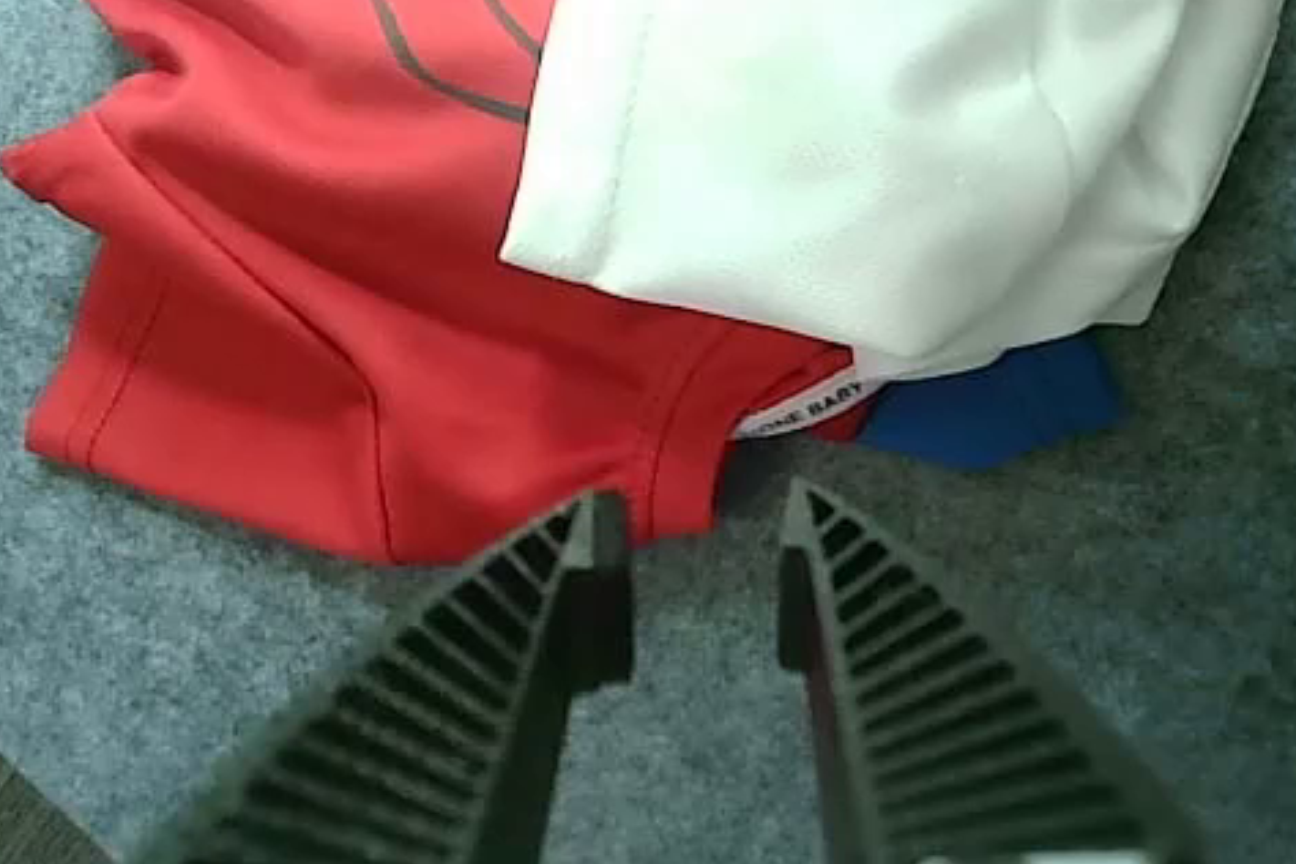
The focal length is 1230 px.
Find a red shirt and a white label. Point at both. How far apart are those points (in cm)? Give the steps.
Red shirt: at (310, 359), depth ≈ 26.0 cm
White label: at (827, 400), depth ≈ 24.5 cm
Difference in the image plane ≈ 10.8 cm
Depth difference = 26.0 - 24.5 = 1.5 cm
Straight-line distance = √(difference in the image plane² + depth difference²) = √(10.8² + 1.5²) = 10.9 cm
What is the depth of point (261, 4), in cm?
24.7
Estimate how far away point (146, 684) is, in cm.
28.7
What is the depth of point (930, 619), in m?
0.105
